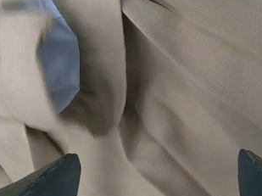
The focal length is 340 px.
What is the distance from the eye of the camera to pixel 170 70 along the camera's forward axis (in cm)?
20.0

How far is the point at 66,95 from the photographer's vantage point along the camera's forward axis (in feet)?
0.649

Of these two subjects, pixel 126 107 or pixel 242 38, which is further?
pixel 126 107

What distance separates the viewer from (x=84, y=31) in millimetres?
193

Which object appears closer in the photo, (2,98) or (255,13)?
(255,13)

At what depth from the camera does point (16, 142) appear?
0.232 meters

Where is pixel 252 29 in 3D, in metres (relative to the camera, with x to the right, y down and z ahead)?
(0.061, -0.035, 0.165)

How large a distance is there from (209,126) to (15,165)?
0.139 meters

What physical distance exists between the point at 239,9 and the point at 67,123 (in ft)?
0.386

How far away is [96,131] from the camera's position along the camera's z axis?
215 mm

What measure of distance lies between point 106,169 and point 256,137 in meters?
0.101

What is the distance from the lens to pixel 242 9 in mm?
166

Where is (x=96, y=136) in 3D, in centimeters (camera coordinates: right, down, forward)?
(-2.1, 2.5, 21.7)

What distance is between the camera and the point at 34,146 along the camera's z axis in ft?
0.747

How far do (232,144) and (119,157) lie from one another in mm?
75

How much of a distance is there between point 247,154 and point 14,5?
0.143m

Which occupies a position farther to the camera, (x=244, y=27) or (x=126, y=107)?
(x=126, y=107)

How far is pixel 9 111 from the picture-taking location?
0.208 meters

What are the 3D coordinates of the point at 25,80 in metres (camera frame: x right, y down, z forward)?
(-0.055, -0.009, 0.184)

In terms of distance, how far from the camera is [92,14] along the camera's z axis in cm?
18.5

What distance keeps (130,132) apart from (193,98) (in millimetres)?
51
